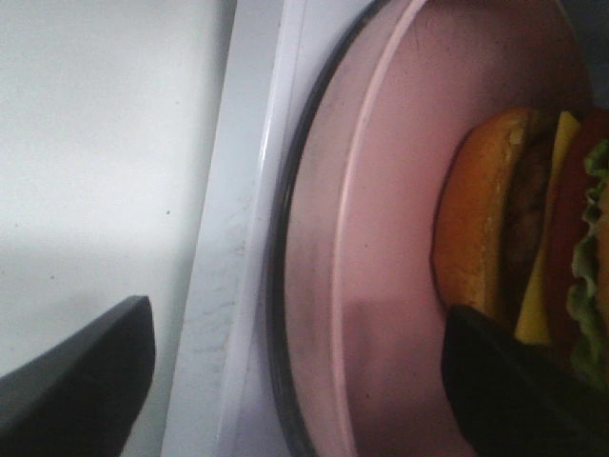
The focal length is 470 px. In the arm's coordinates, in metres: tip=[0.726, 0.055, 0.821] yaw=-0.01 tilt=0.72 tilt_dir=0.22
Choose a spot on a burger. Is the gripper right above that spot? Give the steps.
Burger: pixel (524, 248)
Where the gripper would land: (173, 264)
Error right in the image: about 0.081 m
Error up in the image: about 0.012 m
Image right, in the arm's axes = (cos(yaw), sin(yaw)) = (cos(-0.01), sin(-0.01)) = (1.000, -0.010)
Image up, in the arm's axes = (-sin(yaw), cos(yaw)) = (0.010, 1.000)
Move = error right * image right + error up * image up = 0.081 * (1.000, -0.010) + 0.012 * (0.010, 1.000) = (0.081, 0.011) m
Target = tip + move = (0.726, 0.055) + (0.081, 0.011) = (0.807, 0.066) m
Length of the move = sqrt(0.081^2 + 0.011^2) = 0.082 m
Lined up (within 0.02 m)? 0.082 >= 0.02, so no
